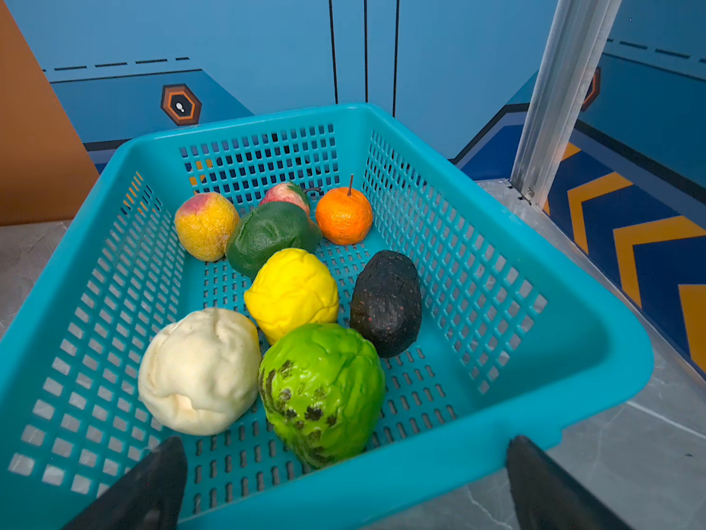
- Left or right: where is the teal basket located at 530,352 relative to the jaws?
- Right.
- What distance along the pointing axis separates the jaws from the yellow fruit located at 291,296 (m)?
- 0.110 m.
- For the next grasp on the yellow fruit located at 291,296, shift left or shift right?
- Left.
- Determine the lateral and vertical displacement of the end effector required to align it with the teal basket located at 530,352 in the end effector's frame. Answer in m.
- 0.095 m right, then 0.023 m down.
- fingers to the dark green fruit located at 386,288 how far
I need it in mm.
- 123 mm.
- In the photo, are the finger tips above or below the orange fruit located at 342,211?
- Below.
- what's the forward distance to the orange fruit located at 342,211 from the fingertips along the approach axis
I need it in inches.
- 9.2 in.
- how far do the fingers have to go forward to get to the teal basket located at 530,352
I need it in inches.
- 2.9 in.
